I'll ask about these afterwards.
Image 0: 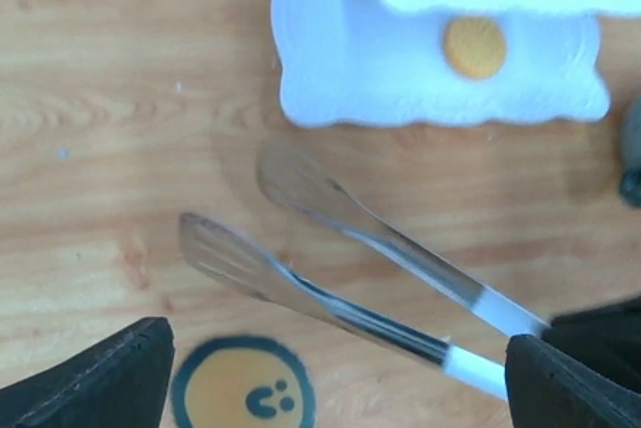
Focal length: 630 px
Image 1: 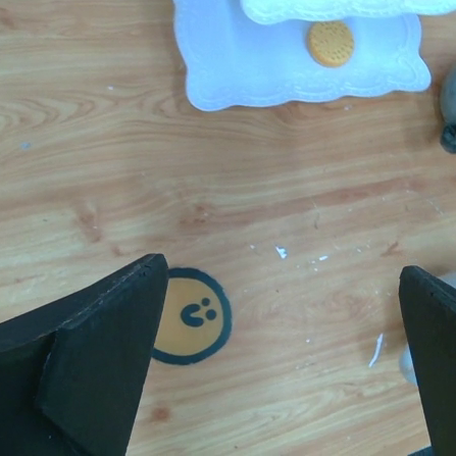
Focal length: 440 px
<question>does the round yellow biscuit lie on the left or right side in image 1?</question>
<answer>right</answer>
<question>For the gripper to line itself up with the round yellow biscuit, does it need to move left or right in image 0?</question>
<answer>right</answer>
